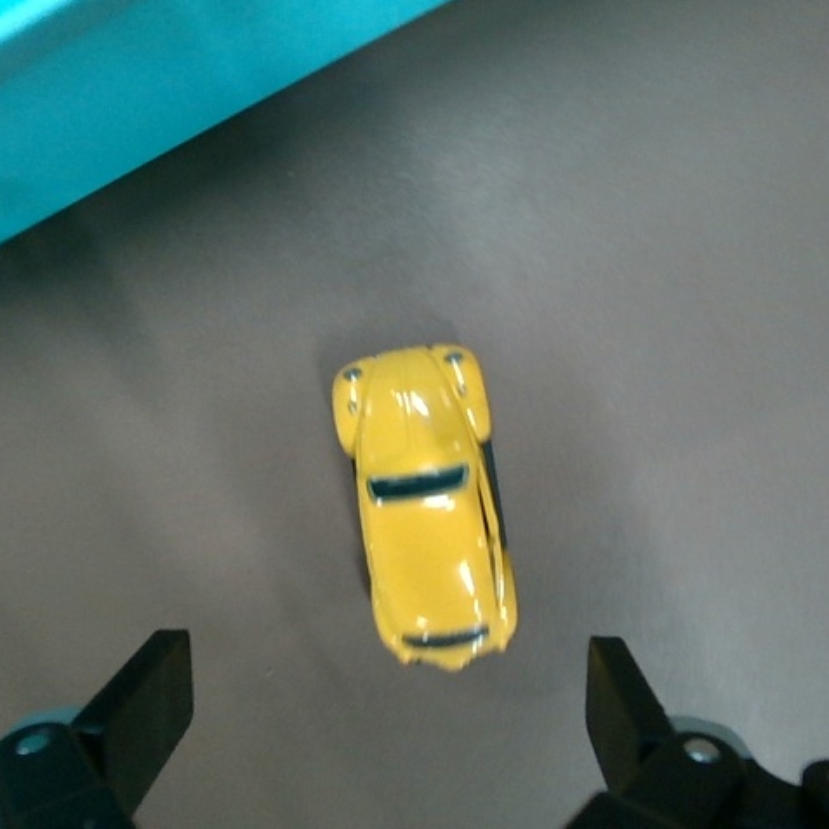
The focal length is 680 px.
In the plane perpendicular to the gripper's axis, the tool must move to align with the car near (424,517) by 0.8 cm right and 3.1 cm up.
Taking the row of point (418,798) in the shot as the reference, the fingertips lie above it.
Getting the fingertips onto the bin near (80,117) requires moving 7.1 cm left, 13.2 cm up and 0.1 cm forward.
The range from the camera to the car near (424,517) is 19.8 cm.
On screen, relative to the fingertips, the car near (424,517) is higher.
